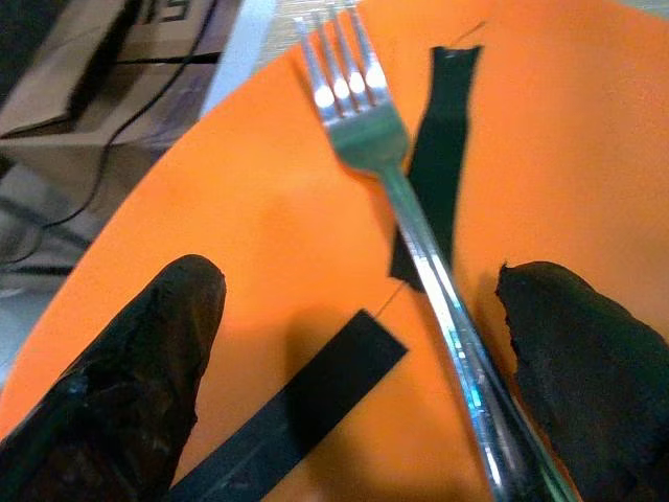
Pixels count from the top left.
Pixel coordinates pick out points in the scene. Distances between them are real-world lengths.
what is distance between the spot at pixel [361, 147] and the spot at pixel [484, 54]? 5.0 cm
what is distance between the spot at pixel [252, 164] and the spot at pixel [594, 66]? 10.6 cm
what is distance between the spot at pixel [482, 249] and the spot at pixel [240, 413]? 7.7 cm
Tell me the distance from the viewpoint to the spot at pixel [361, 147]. 13.0 cm
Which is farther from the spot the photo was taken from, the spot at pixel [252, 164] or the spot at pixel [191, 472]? the spot at pixel [252, 164]
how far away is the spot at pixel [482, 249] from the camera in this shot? 11.4 cm
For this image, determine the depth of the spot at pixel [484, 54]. 13.4 cm
